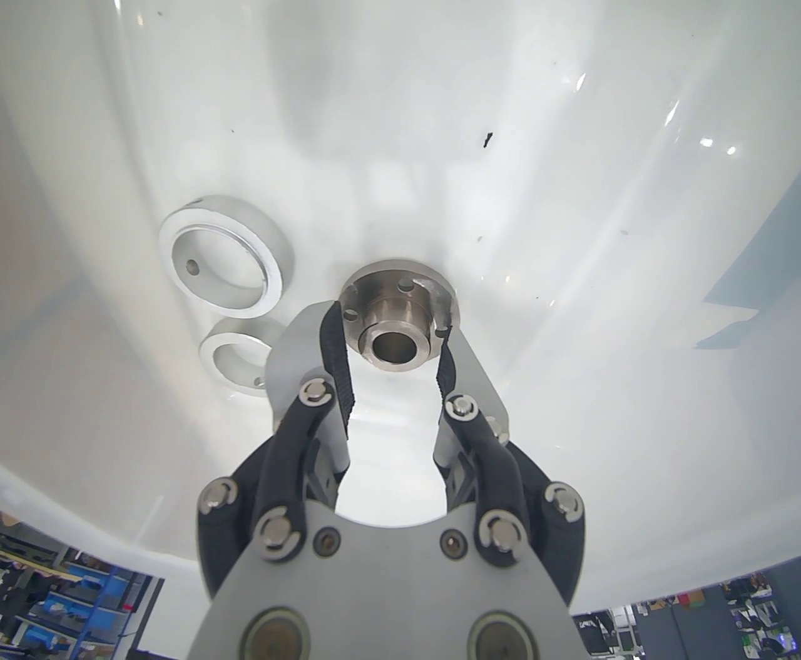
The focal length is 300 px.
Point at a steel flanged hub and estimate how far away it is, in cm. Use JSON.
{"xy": [395, 325], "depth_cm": 12.1}
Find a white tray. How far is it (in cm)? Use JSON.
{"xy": [564, 186], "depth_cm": 10.0}
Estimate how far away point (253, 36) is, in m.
0.08
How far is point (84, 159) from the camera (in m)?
0.10
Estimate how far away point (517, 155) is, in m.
0.10
